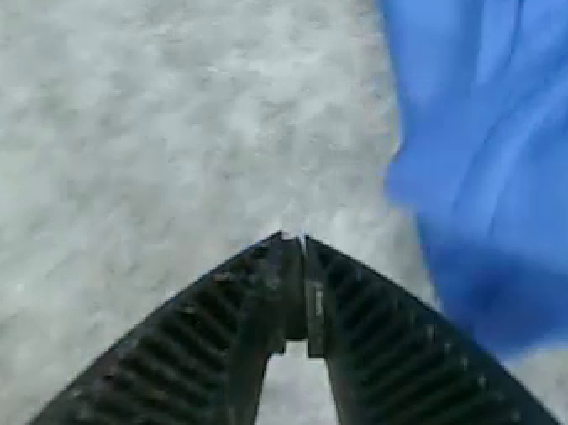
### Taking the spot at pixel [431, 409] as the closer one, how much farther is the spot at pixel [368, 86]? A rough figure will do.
7 centimetres.

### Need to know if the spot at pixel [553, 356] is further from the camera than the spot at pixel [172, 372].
Yep.

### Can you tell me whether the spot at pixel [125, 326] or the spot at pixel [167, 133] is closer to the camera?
The spot at pixel [167, 133].

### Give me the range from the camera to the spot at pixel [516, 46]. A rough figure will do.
15 centimetres.

